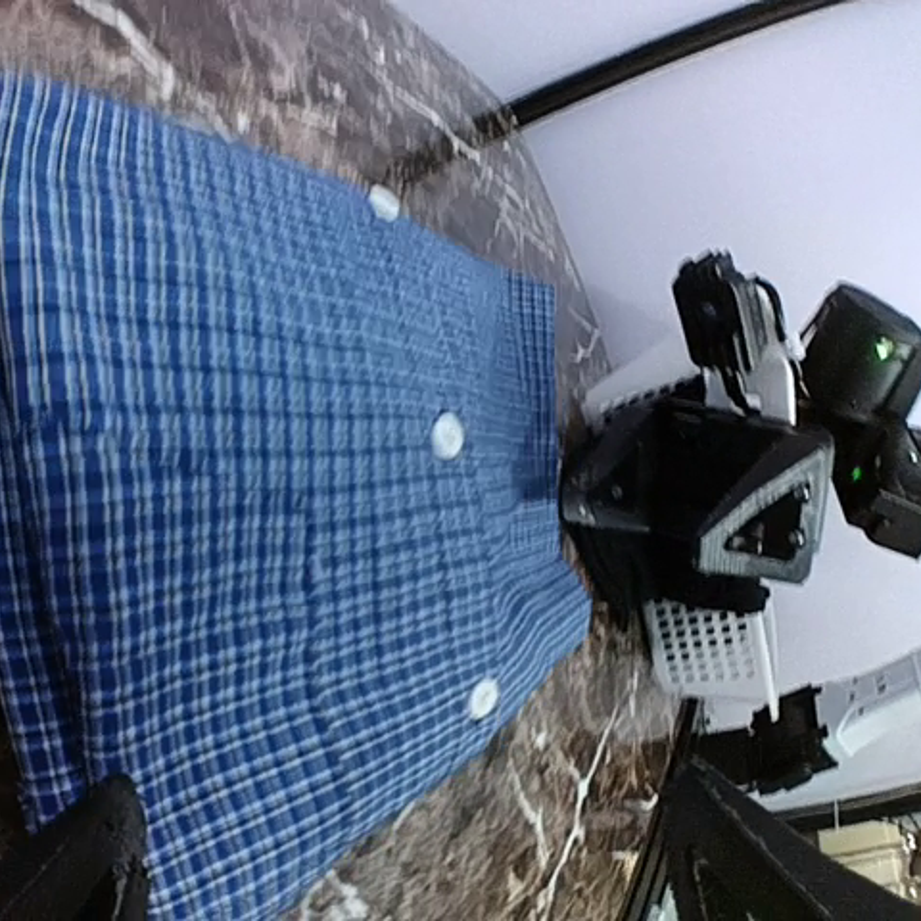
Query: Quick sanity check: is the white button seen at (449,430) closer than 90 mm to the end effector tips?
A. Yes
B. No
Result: B.
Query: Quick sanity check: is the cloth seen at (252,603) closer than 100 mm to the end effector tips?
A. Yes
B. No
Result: A.
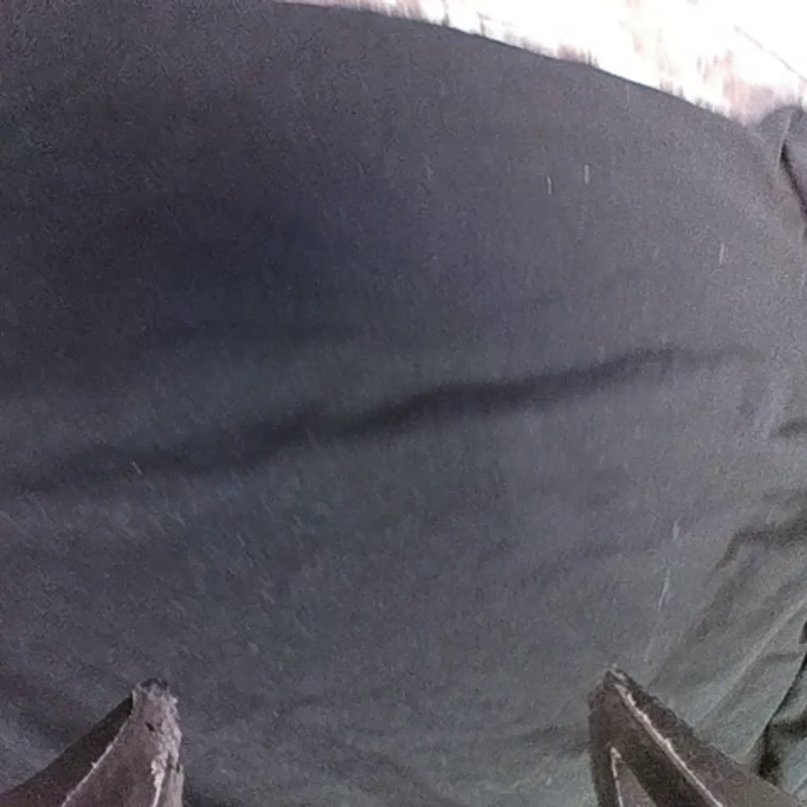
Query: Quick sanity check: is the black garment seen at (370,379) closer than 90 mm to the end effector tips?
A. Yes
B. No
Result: B.
